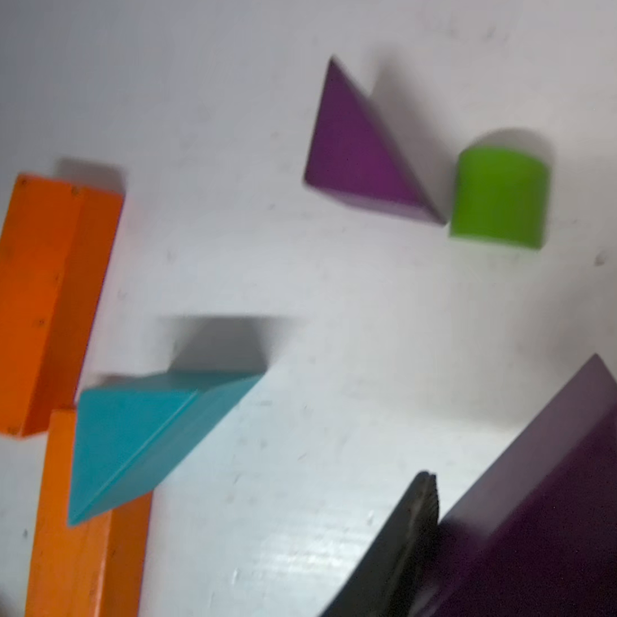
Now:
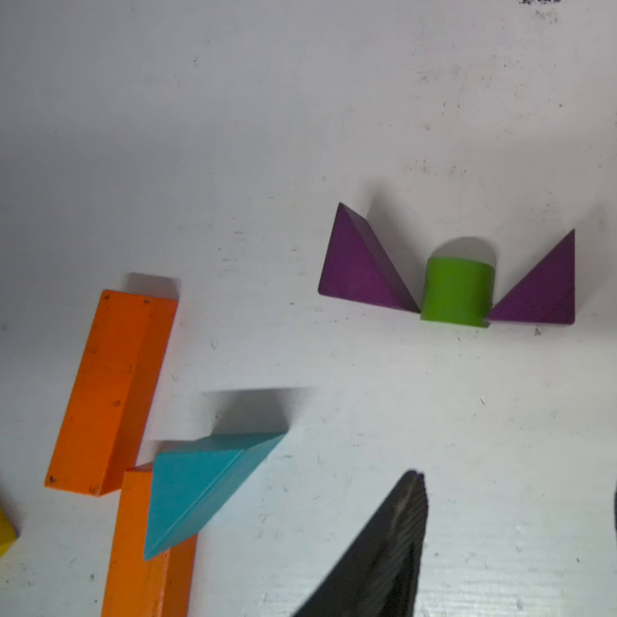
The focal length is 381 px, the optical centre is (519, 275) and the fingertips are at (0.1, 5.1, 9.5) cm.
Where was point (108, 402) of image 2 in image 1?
[29, 320]
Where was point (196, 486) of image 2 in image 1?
[136, 436]
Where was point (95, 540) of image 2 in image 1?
[25, 490]
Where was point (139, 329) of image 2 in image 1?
[68, 227]
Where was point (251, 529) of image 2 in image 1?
[220, 491]
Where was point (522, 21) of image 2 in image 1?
out of view
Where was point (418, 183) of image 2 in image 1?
[443, 51]
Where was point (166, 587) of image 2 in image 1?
[109, 557]
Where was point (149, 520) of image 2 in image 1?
[73, 476]
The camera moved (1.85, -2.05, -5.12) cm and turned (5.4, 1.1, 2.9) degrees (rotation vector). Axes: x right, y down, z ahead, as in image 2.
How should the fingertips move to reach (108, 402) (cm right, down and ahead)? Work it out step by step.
Match in image 1: (29, 320)
Lens distortion: small
Without the rotation = (29, 320) rotated by (-5.4, -1.1, -2.9) degrees = (3, 385)
Disparity in x = 3 - 108 = -105 px
Pixels from centre = 3 - 519 = -516 px
Depth = (focal length × move right - pixels from centre × move ahead) / disparity = (381 × 1.85 - (-516) × (-5.12)) / (-105) = (704.85 - 2641.92) / (-105) = -1937.07 / (-105) = 18.4 cm
Right of the camera ≈ -20.0 cm
Down from the camera ≈ 5.8 cm
Offset = (right, down, depth) - fingertips = (-20.0, 5.8, 18.4) - (0.1, 5.1, 9.5) = (-20.1, 0.7, 8.9) cm
Between the fingers? no
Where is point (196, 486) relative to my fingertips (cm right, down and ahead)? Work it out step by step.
Match in image 1: (136, 436)
Lens distortion: small
Without the rotation = (136, 436) rotated by (-5.4, -1.1, -2.9) degrees = (112, 505)
Disparity in x = 112 - 196 = -84 px
Pixels from centre = 112 - 519 = -407 px
Depth = (focal length × move right - pixels from centre × move ahead) / disparity = (381 × 1.85 - (-407) × (-5.12)) / (-84) = (704.85 - 2083.84) / (-84) = -1378.99 / (-84) = 16.4 cm
Right of the camera ≈ -14.0 cm
Down from the camera ≈ 8.5 cm
Offset = (right, down, depth) - fingertips = (-14.0, 8.5, 16.4) - (0.1, 5.1, 9.5) = (-14.1, 3.4, 6.9) cm
Between the fingers? no
